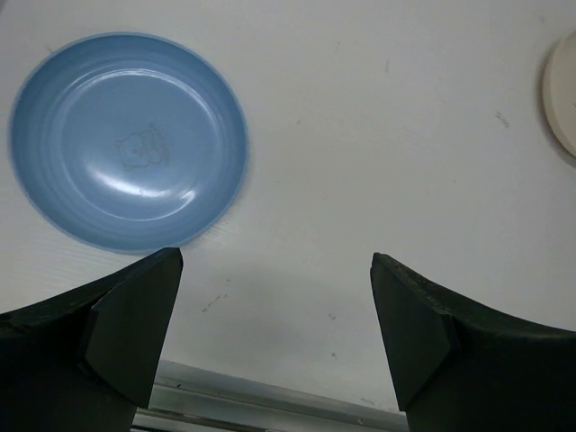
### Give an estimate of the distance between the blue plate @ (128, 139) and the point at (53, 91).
7.1 centimeters

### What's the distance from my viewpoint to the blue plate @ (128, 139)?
32.7 centimeters

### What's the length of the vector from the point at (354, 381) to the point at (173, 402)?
18.6 centimeters

